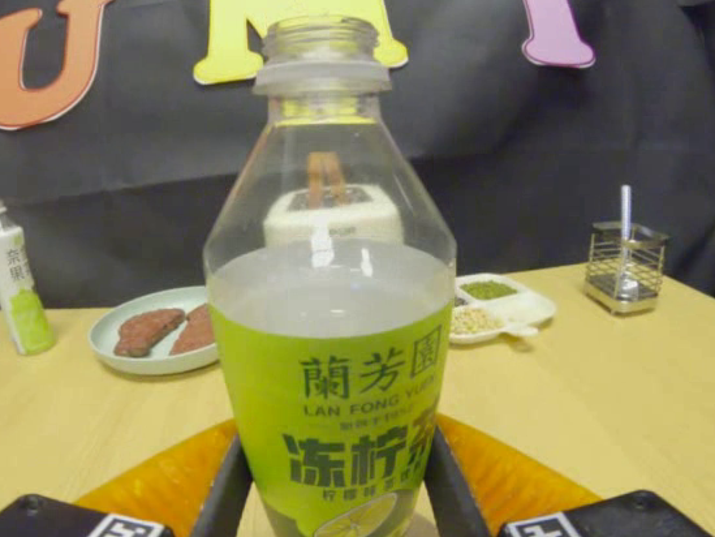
Question: Between the pale plate @ (150,365) and the small bottle @ (14,280), how far is it (cm)? Answer in a sentence.
Answer: The direct distance between the small bottle @ (14,280) and the pale plate @ (150,365) works out to 21.3 cm.

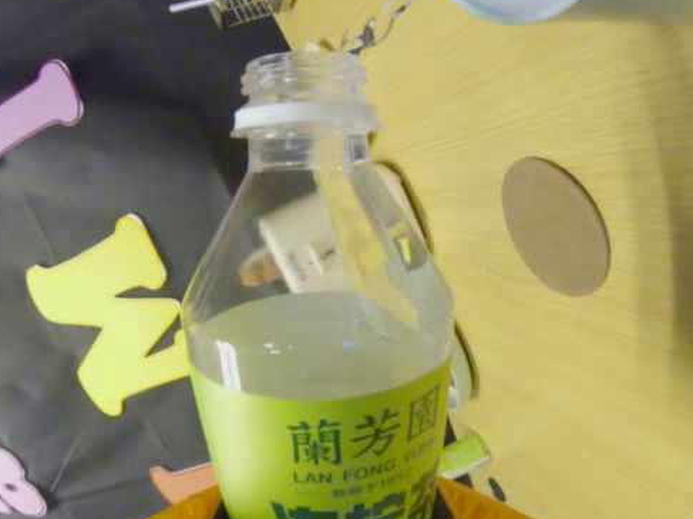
Question: Between the round coaster @ (554,228) and the spot at (396,276), how far is it (cm)? Answer in a sentence.
Answer: The direct distance between the spot at (396,276) and the round coaster @ (554,228) works out to 28.1 cm.

